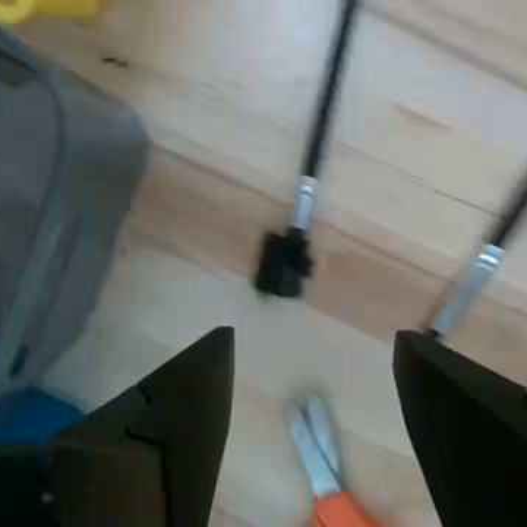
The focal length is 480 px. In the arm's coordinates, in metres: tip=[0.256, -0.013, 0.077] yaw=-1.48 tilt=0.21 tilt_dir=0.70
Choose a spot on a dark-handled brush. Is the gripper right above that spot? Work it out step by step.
Dark-handled brush: pixel (286, 264)
Going straight down, the gripper lands at: (323, 270)
Error right in the image: about -0.015 m
Error up in the image: about 0.002 m
Image right, in the arm's axes = (cos(yaw), sin(yaw)) = (cos(-1.48), sin(-1.48)) = (0.091, -0.996)
Image up, in the arm's axes = (-sin(yaw), cos(yaw)) = (0.996, 0.091)
Move = error right * image right + error up * image up = -0.015 * (0.091, -0.996) + 0.002 * (0.996, 0.091) = (0.001, 0.015) m
Goal = tip + move = (0.256, -0.013) + (0.001, 0.015) = (0.257, 0.002) m
Distance to move = sqrt(0.001^2 + 0.015^2) = 0.015 m
Lined up (within 0.02 m)? 0.015 < 0.02, so yes
